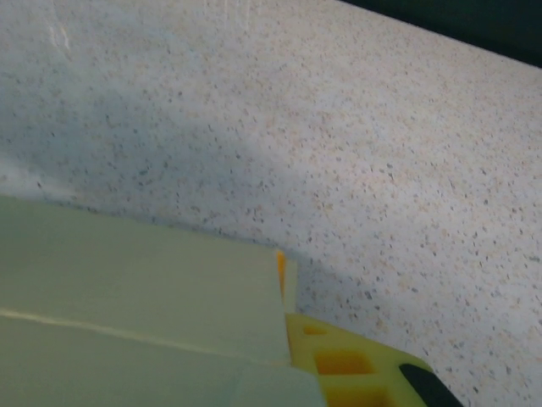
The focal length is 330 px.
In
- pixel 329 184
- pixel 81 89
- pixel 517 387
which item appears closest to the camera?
pixel 517 387

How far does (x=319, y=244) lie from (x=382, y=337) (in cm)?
5.9

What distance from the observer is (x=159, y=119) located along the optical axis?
241 millimetres

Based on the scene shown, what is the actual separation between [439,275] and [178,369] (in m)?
0.176

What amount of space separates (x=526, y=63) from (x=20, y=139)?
52.2 centimetres

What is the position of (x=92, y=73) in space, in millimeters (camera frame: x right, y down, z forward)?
(-143, -106, 262)

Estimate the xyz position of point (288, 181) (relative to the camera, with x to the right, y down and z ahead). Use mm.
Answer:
(11, -17, 222)

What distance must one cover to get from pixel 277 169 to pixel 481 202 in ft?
0.484

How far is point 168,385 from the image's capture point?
0.059 meters

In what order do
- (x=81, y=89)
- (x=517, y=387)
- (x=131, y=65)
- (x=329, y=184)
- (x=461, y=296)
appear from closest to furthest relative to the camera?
(x=517, y=387)
(x=461, y=296)
(x=329, y=184)
(x=81, y=89)
(x=131, y=65)

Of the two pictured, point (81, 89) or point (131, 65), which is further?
point (131, 65)

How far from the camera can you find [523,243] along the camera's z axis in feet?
0.712

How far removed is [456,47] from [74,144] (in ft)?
1.327

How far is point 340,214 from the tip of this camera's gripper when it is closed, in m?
0.128

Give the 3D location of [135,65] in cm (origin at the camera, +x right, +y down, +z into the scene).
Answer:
(-11.4, -11.8, 27.5)

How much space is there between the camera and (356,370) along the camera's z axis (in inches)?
2.85

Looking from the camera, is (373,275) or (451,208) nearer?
(373,275)

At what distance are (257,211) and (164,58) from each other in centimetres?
17.8

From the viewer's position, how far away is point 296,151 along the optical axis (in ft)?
0.786

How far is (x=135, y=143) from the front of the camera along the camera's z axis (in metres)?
0.223

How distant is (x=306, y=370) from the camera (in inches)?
2.44

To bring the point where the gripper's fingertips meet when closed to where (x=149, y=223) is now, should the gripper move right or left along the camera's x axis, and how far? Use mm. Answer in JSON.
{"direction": "left", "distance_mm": 71}

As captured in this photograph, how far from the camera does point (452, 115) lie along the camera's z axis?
0.964 ft

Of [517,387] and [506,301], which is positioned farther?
[506,301]

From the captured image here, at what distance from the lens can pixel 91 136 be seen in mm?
222

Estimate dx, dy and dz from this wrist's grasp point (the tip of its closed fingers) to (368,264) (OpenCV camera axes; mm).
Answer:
(55, -1, 99)

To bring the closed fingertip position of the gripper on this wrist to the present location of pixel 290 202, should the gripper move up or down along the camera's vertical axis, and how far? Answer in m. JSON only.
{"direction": "up", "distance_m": 0.038}
